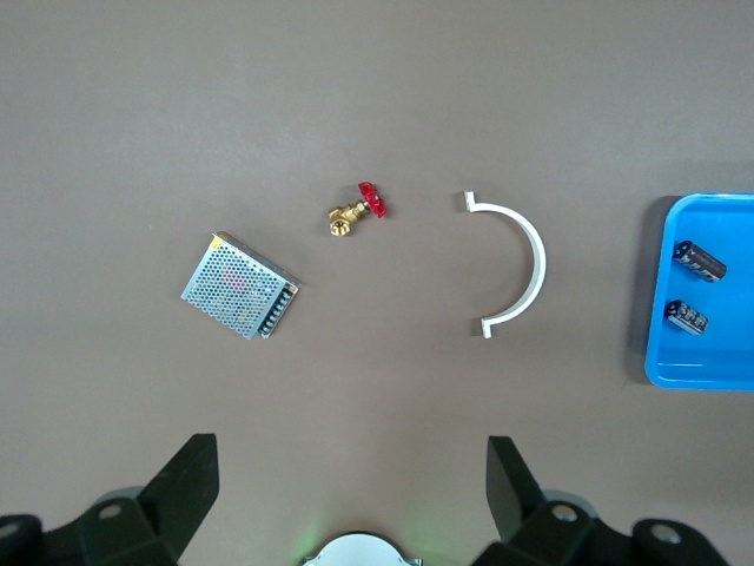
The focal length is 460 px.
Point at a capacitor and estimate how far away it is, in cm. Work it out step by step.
Location: (700, 261)
Edge pixels: (676, 245), (722, 277)
Span in pixels = sqrt((722 - 676)^2 + (277 - 245)^2) = 56 px
True span: about 7.1 cm
Distance from the camera = focal length * true span / span in pixels = 460 * 7.1 / 56 = 58.3 cm
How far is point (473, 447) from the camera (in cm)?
67.9
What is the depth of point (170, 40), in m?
0.577
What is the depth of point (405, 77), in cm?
58.0
